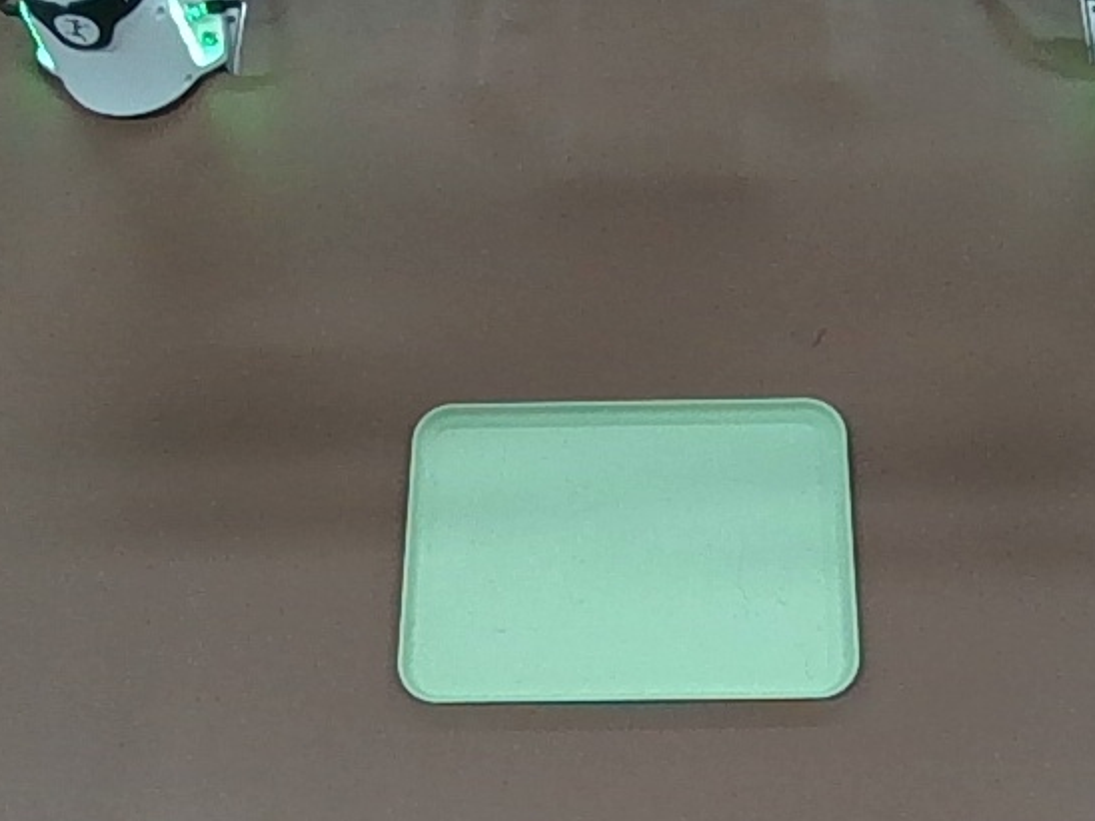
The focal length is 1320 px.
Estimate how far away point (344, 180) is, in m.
1.279
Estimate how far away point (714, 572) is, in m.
1.123
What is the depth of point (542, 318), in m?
1.216
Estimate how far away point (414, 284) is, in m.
1.235
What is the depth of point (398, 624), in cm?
111.1
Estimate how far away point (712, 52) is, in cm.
131.0
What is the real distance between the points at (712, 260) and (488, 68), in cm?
31.0
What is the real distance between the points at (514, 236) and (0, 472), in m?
0.509
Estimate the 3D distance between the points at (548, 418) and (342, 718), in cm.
31.4
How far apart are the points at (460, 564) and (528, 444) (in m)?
0.124
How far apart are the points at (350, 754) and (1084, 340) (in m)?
0.739
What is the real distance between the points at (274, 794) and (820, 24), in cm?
89.4
